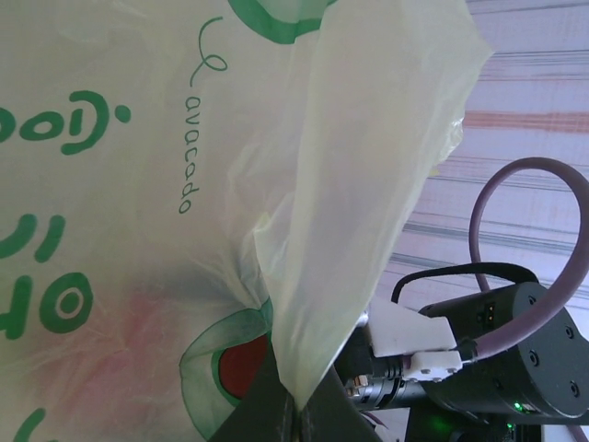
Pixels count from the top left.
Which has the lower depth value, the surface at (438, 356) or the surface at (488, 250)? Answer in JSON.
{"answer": "surface at (438, 356)"}
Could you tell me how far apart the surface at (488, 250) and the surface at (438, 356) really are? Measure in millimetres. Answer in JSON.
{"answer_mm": 682}
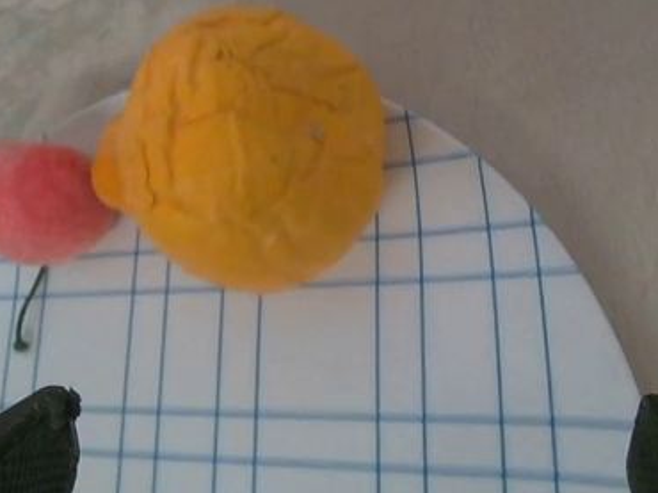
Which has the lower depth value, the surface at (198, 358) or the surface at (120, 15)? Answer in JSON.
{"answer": "surface at (198, 358)"}
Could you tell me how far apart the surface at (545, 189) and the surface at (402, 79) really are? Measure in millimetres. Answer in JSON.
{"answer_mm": 54}
